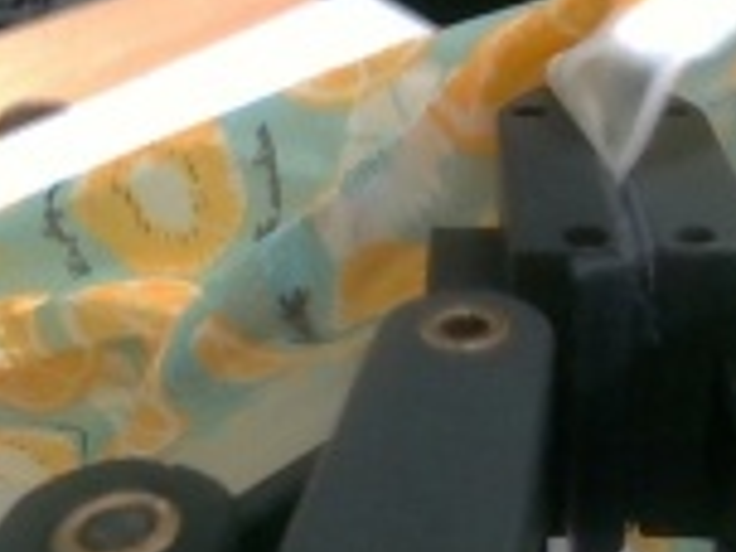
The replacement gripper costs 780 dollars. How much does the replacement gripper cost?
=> 780 dollars
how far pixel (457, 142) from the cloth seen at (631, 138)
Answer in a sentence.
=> Pixel (457, 142) and the cloth seen at (631, 138) are 4.4 centimeters apart.
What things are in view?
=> A fruit-patterned cloth, the dark gripper, and a pale, translucent piece at the gripper's tip are in view.
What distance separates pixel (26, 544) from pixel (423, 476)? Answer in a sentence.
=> In the real scene, pixel (26, 544) and pixel (423, 476) are separated by 2.4 centimeters, point to point.
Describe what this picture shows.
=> A blurry close-up shows a dark gripper in front of crumpled teal fabric printed with yellow and orange fruit slices.
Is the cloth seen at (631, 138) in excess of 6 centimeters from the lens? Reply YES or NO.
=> YES.
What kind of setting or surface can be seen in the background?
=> There is a bright white strip with a light orange-brown, wood-like surface beyond it at the top left.
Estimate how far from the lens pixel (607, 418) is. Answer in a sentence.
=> The z-distance from the camera to pixel (607, 418) is 9.0 centimeters.
